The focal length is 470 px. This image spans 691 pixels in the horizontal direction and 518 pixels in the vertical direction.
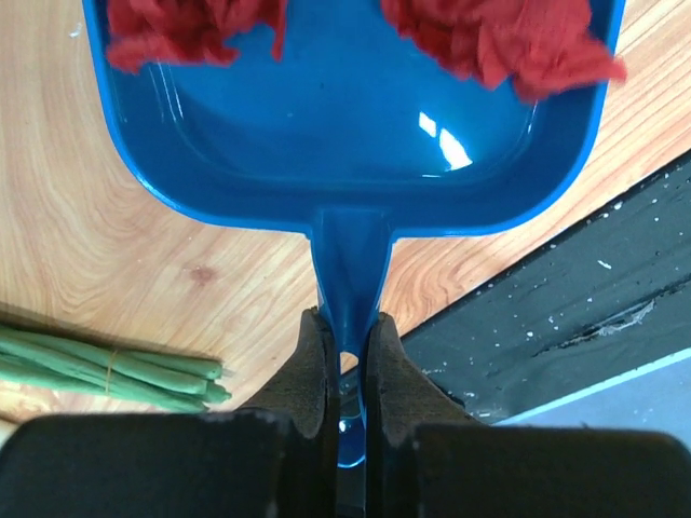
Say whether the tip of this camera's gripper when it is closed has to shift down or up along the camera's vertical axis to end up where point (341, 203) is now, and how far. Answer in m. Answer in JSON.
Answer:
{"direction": "up", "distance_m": 0.034}

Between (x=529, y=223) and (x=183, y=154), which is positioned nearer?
(x=183, y=154)

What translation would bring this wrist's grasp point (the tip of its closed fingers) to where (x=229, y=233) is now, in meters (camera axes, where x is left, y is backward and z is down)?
(0.059, -0.078, -0.031)

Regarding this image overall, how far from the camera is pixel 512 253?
0.712 feet

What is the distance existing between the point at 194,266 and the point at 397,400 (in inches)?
7.53

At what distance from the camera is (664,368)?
0.874 ft

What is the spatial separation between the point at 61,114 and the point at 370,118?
0.438 feet

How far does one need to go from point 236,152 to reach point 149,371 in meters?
0.219

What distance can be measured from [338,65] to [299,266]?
131 mm

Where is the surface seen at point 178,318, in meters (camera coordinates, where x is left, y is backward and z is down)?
(0.101, -0.286, 0.036)

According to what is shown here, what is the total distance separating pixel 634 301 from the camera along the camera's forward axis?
22.7 centimetres

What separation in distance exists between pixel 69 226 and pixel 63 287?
0.058m

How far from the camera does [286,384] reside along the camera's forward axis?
0.281 ft

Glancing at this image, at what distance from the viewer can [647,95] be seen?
0.155 m

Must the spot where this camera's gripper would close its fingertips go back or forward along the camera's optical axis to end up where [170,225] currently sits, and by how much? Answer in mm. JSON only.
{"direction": "forward", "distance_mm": 76}

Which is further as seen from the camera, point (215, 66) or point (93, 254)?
point (93, 254)

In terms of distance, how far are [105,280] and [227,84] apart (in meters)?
0.182

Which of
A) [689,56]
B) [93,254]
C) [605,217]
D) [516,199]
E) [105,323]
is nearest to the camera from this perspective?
[516,199]

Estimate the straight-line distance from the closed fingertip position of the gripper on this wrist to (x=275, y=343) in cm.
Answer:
15.9

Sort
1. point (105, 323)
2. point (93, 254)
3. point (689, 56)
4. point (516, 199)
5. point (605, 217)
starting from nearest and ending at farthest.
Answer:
point (516, 199), point (689, 56), point (605, 217), point (93, 254), point (105, 323)

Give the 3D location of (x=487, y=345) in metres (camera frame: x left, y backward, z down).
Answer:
(-0.084, -0.271, 0.051)

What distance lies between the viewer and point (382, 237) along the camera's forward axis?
0.119 metres

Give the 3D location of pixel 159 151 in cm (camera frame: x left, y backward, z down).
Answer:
(4.7, -12.0, -2.7)

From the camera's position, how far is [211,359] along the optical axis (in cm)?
31.9

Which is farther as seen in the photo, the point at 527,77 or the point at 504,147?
the point at 504,147

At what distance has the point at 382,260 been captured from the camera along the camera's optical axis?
12.0 centimetres

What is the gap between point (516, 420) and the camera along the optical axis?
33.2cm
